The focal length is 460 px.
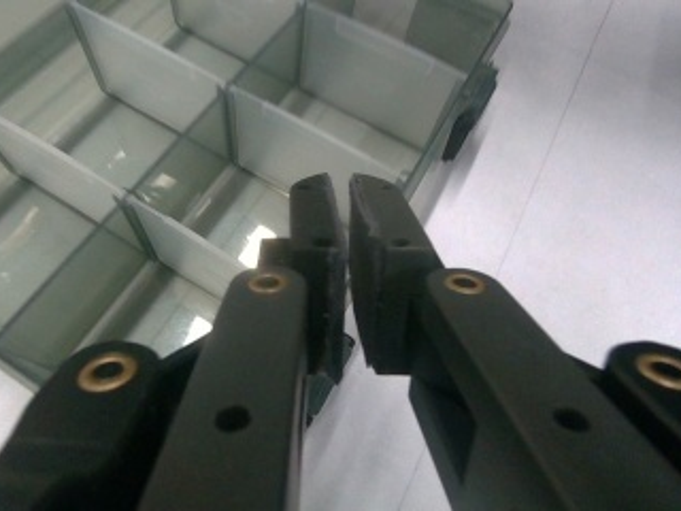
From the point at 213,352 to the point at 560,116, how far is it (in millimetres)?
209

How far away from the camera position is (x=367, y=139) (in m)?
0.193

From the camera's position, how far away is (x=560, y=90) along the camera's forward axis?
8.80 inches

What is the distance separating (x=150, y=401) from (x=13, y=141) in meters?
0.119

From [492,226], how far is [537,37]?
11.8cm

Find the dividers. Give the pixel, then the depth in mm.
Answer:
(177, 241), 126 mm

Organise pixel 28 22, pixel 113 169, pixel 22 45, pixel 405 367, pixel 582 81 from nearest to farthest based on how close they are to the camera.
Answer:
pixel 405 367 < pixel 22 45 < pixel 113 169 < pixel 28 22 < pixel 582 81

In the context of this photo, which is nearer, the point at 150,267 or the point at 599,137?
the point at 150,267

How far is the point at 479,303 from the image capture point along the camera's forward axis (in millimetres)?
73

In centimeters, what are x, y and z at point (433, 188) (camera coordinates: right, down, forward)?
(3.7, -2.7, 18.8)

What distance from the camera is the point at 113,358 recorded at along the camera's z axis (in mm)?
60

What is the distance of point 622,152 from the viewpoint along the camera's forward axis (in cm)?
21.3

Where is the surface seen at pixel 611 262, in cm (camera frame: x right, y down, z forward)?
(10.6, 0.3, 18.7)

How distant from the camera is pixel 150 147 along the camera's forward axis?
17.5 cm

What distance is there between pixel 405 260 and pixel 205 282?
0.084m

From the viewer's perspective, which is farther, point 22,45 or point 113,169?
point 113,169

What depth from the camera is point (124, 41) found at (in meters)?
0.148

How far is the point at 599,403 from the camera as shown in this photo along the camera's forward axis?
0.055 meters
